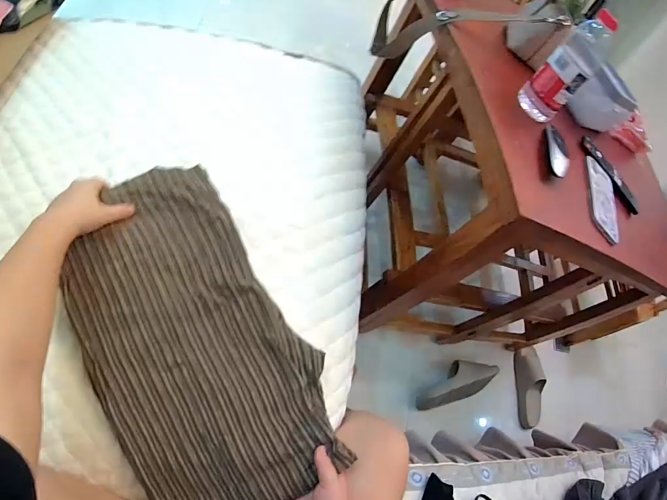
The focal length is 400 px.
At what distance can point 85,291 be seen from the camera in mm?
413

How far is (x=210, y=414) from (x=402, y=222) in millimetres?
606

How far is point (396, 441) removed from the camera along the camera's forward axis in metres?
0.51

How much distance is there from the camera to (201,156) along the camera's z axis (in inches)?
22.52

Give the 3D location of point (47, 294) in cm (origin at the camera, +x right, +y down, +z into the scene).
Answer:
(-24.6, 3.5, 28.3)

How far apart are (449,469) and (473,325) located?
0.55 metres

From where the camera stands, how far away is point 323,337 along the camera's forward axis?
0.55 meters

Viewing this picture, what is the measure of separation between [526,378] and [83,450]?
1.24 metres

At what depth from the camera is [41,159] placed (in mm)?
476

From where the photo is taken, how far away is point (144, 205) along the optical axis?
0.48m

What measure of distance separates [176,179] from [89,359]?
0.880 ft

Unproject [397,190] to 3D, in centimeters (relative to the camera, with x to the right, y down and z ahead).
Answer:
(15.4, -13.7, 92.3)

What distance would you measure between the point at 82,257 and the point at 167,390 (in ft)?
0.65

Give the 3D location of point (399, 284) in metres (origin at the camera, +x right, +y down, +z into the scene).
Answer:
(0.133, 0.065, 0.790)

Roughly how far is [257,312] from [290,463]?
193mm

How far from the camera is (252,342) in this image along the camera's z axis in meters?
0.48

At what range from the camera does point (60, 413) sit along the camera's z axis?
15.08 inches

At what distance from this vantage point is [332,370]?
0.54 meters
